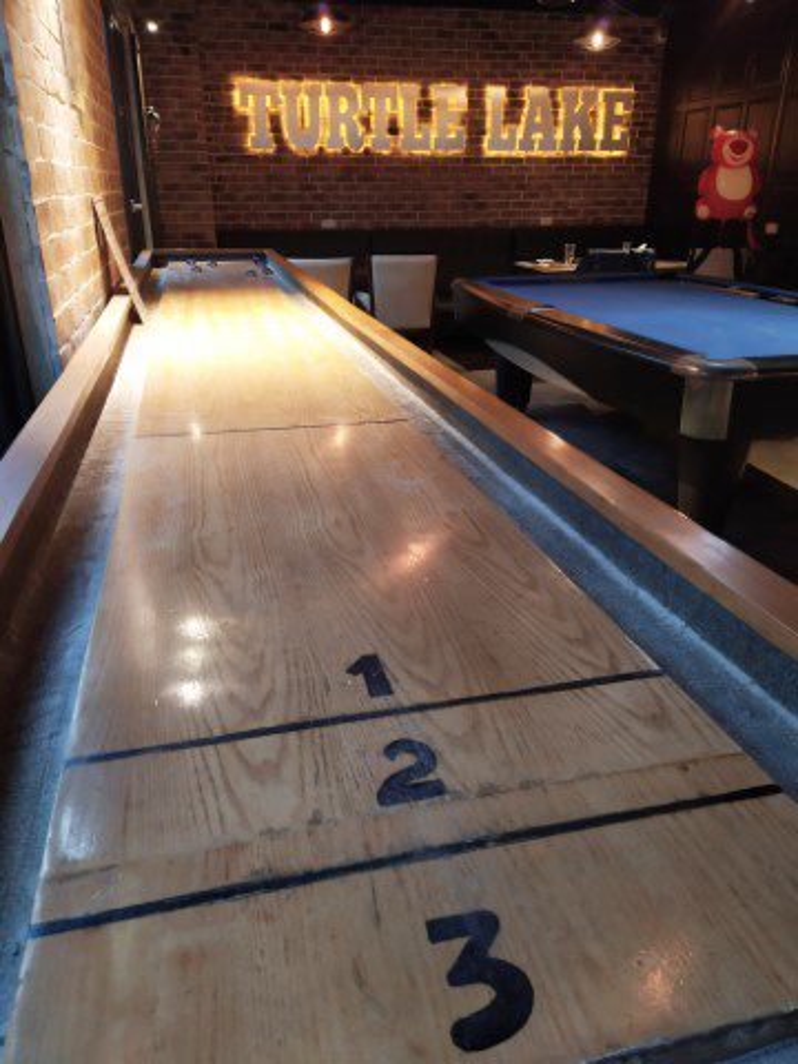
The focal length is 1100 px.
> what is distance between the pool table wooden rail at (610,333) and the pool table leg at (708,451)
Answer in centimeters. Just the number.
58.1
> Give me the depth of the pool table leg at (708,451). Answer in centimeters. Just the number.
349.2
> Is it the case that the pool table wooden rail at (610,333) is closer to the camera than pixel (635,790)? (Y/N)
N
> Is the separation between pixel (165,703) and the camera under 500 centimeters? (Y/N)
Y
